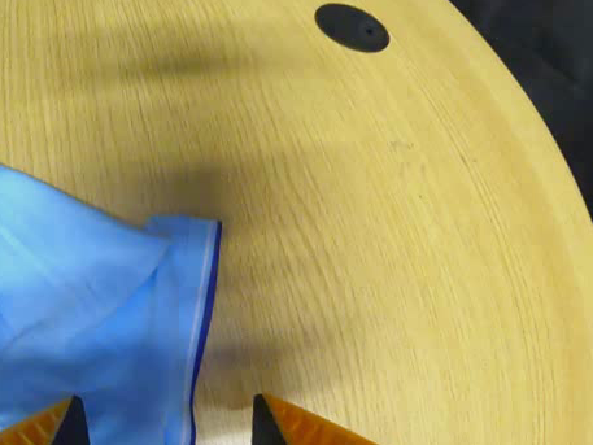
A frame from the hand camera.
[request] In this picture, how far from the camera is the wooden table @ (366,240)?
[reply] About 7.8 in.
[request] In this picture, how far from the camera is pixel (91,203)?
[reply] About 6.5 in.
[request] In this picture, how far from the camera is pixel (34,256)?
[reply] About 5.8 in.
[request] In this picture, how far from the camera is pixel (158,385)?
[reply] About 5.8 in.
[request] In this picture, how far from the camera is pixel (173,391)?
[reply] About 5.8 in.
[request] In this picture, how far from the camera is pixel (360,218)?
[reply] About 7.9 in.
